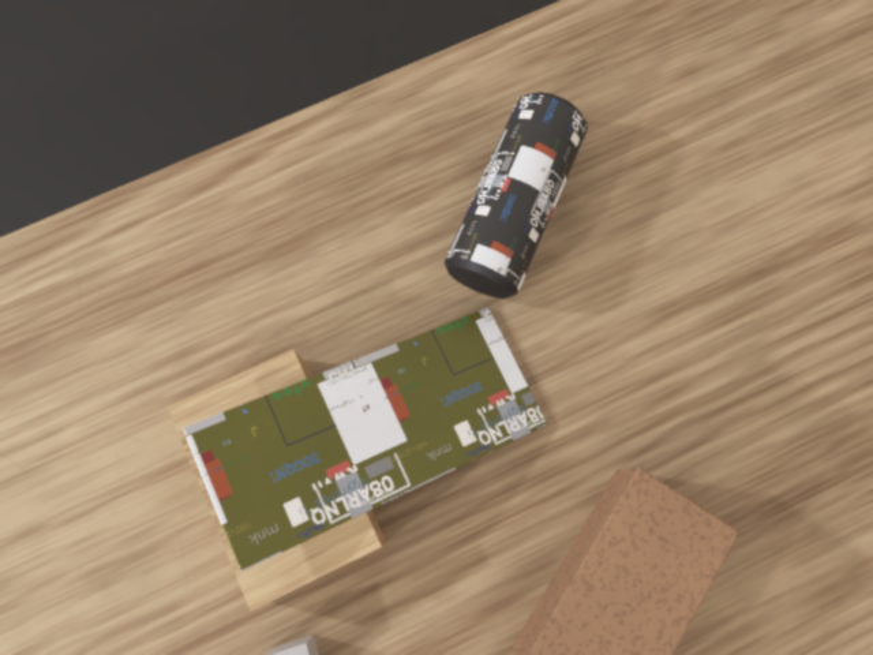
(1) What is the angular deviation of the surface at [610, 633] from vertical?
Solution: approx. 90 deg
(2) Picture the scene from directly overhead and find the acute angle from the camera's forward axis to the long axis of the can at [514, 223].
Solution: approx. 24 deg
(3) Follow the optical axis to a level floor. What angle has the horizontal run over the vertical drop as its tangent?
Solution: approx. 12 deg
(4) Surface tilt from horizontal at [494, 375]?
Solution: approx. 18 deg
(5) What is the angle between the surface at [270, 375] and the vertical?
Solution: approx. 90 deg
